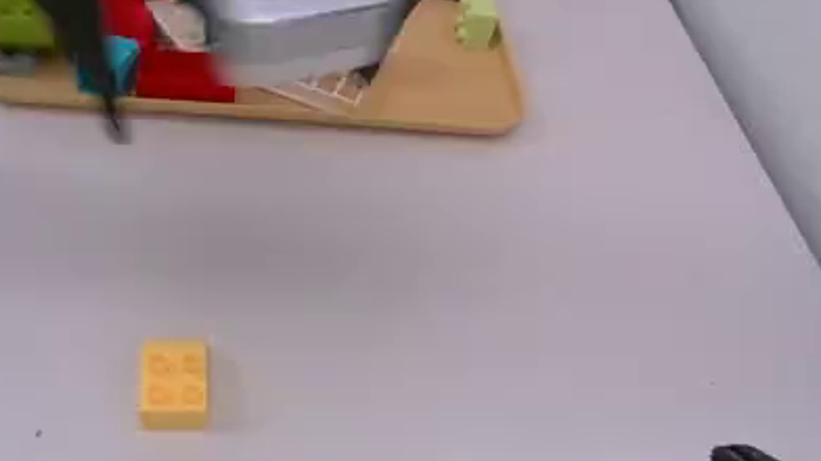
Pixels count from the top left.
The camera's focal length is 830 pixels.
Wider than 2 inches? I mean the pale yellow block @ x=174, y=365. True or false?
Answer:
false
